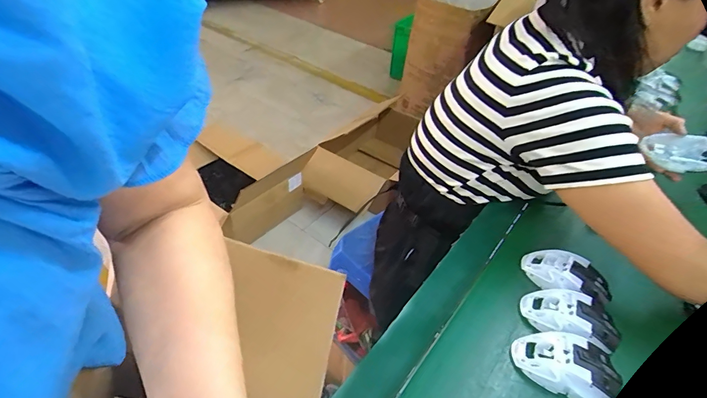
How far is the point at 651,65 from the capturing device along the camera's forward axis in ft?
1.878

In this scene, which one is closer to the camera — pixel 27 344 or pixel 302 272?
pixel 27 344

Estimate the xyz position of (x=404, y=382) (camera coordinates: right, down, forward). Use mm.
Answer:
(58, 208, 459)

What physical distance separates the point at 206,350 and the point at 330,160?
1.393 meters

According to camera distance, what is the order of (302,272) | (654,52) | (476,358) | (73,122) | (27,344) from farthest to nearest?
(654,52)
(476,358)
(302,272)
(27,344)
(73,122)

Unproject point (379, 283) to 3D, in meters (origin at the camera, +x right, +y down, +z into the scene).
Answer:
(0.053, 0.174, 0.831)

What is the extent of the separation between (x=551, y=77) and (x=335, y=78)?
2.035m

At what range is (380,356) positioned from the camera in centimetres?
46.8

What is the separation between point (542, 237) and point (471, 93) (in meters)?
0.251

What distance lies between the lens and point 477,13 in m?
1.557

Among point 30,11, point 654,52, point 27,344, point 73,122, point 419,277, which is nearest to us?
point 30,11

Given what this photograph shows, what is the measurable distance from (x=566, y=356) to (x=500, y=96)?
0.346m

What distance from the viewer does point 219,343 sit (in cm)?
22.8

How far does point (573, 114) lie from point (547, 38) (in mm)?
127

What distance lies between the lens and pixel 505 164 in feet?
2.015

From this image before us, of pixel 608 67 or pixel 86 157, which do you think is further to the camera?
pixel 608 67

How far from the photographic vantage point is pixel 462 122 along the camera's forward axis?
625 millimetres

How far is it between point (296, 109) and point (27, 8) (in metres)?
2.129

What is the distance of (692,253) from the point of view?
1.533ft

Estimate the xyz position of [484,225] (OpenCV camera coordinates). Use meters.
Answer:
(0.212, 0.042, 0.654)

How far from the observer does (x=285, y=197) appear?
1.568m

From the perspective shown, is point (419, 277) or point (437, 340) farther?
point (419, 277)

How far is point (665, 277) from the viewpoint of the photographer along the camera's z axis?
0.481 metres
